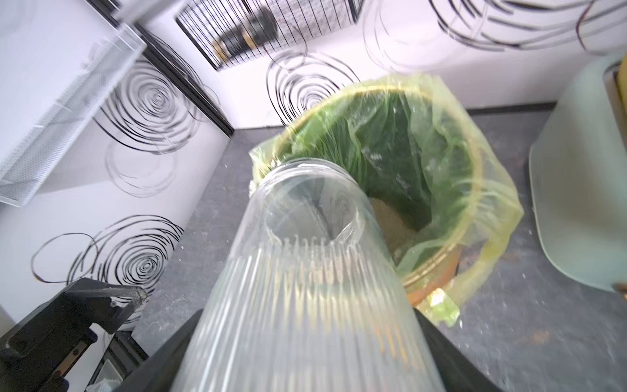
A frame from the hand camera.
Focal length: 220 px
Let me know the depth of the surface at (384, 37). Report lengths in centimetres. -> Looks like 44.3 centimetres.
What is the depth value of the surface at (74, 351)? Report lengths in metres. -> 0.226 metres from the camera.
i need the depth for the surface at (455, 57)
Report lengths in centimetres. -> The camera is 42.3 centimetres from the surface at (455, 57).
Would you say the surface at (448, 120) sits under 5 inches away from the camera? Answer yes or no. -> no
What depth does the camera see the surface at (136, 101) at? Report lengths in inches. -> Somewhere near 25.9 inches.
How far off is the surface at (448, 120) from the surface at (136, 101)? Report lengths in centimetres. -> Roughly 81.7 centimetres in a straight line.
